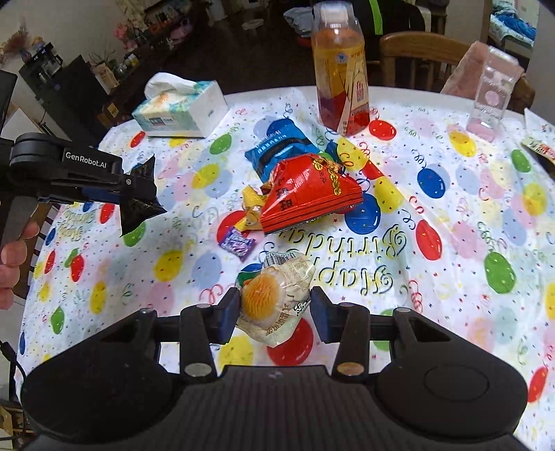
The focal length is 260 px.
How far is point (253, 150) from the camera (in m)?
0.325
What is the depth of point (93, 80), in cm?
158.8
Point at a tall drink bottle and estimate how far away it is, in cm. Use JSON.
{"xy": [338, 76], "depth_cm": 25.7}
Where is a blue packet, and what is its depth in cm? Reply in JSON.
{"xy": [281, 149], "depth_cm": 31.0}
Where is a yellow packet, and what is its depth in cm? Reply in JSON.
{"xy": [252, 208], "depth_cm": 27.2}
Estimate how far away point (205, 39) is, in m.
2.723
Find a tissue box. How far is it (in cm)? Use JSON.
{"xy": [180, 108], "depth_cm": 35.3}
